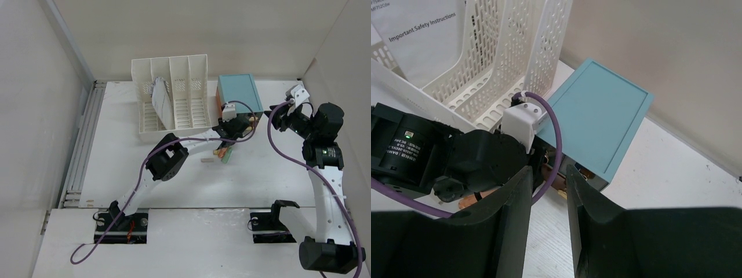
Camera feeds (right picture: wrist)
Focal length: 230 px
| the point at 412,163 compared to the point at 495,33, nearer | the point at 412,163 |
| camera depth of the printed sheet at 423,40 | 43.2 cm |
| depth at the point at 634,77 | 60.3 cm |
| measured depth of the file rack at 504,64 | 49.6 cm |
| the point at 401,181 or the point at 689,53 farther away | the point at 689,53 |
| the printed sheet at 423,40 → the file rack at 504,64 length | 15.7 cm |
